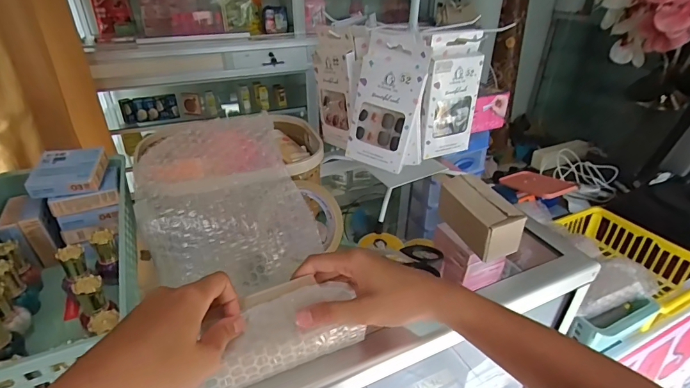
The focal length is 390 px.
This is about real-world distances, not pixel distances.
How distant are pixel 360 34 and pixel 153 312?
33.2 cm

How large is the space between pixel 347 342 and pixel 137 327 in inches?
6.71

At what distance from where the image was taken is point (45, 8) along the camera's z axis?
110.1cm

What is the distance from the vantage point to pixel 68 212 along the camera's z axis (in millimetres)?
414

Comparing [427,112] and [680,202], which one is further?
[680,202]

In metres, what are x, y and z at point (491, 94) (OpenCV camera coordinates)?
(0.262, -0.178, 0.693)

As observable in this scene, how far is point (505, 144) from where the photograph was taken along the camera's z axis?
2464mm

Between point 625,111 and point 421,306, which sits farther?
point 625,111

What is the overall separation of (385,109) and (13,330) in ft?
1.328

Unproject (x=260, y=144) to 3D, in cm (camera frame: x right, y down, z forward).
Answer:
(-9.1, -5.3, 41.6)

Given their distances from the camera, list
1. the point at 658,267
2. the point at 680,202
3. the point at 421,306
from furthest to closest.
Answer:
1. the point at 680,202
2. the point at 658,267
3. the point at 421,306

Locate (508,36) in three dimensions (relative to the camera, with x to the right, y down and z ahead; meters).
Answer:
(0.979, -0.941, 2.316)

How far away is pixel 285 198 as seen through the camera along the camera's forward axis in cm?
41.3

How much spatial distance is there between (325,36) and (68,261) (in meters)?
0.355

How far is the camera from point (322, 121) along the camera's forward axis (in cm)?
50.2

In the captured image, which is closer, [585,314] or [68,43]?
[585,314]

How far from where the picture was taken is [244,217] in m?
0.401

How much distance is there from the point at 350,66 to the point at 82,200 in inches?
12.82

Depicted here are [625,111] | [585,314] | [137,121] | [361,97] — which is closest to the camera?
[361,97]

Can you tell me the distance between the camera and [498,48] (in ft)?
7.725

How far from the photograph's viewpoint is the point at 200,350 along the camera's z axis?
0.794ft

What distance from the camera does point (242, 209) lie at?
0.400m

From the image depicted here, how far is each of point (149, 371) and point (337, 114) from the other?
1.130 ft
